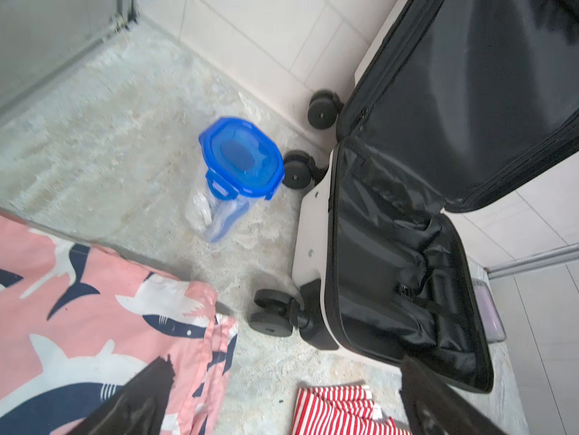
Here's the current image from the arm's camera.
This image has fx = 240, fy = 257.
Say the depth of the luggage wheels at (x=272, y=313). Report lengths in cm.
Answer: It's 29 centimetres away.
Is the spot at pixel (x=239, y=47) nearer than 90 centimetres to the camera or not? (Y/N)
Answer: Y
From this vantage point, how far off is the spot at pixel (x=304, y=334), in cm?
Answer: Estimated at 30 centimetres.
